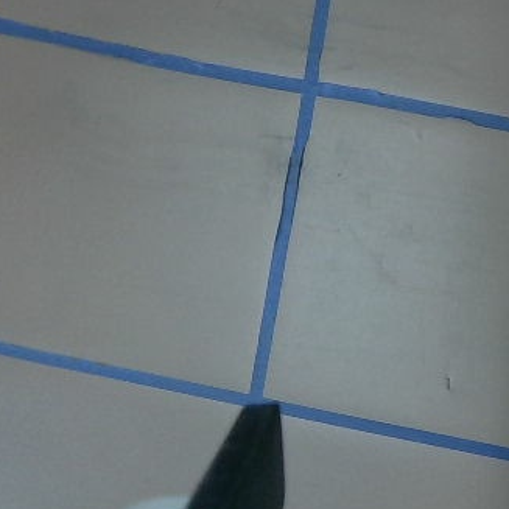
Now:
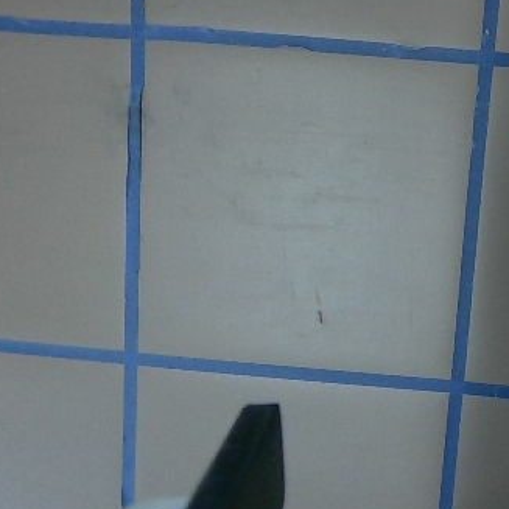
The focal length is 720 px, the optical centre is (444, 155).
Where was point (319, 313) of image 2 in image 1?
[448, 380]
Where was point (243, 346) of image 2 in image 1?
[368, 403]
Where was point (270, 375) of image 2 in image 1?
[390, 435]
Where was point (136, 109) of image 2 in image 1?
[296, 161]
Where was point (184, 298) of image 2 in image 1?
[316, 349]
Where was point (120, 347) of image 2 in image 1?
[246, 391]
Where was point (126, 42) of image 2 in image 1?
[297, 96]
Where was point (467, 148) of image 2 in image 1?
out of view
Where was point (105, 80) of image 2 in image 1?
[270, 130]
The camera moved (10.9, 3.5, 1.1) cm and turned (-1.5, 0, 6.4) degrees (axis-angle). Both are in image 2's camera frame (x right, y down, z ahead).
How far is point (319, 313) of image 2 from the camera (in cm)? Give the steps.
Match in image 1: (448, 380)
Lens distortion: small
Corrected for the turn = (448, 380) rotated by (1.5, 0, -6.4) degrees = (472, 358)
Disparity in x = 472 - 319 = 153 px
Pixels from centre = 472 - 444 = 28 px
Depth = (focal length * move right - pixels from centre * move ahead) / disparity = (720 * 10.9 - 28 * 1.1) / 153 = (7848 - 30.8) / 153 = 7817.2 / 153 = 51.1 cm
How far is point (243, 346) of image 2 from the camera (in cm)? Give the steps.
Match in image 1: (368, 403)
Lens distortion: small
Corrected for the turn = (368, 403) rotated by (1.5, 0, -6.4) degrees = (395, 389)
Disparity in x = 395 - 243 = 152 px
Pixels from centre = 395 - 444 = -49 px
Depth = (focal length * move right - pixels from centre * move ahead) / disparity = (720 * 10.9 - (-49) * 1.1) / 152 = (7848 - (-53.9)) / 152 = 7901.9 / 152 = 52.0 cm
